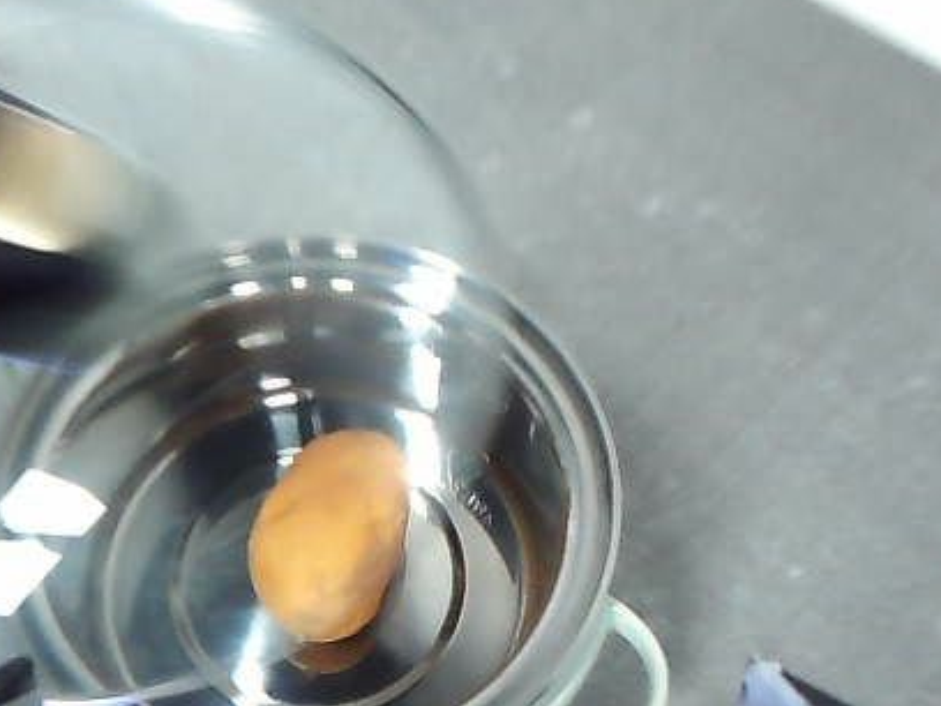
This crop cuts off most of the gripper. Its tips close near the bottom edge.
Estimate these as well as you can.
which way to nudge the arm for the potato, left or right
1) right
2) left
2
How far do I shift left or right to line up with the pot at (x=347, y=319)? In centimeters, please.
2 cm left
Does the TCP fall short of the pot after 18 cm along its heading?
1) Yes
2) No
1
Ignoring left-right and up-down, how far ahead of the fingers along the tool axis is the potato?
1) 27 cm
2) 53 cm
1
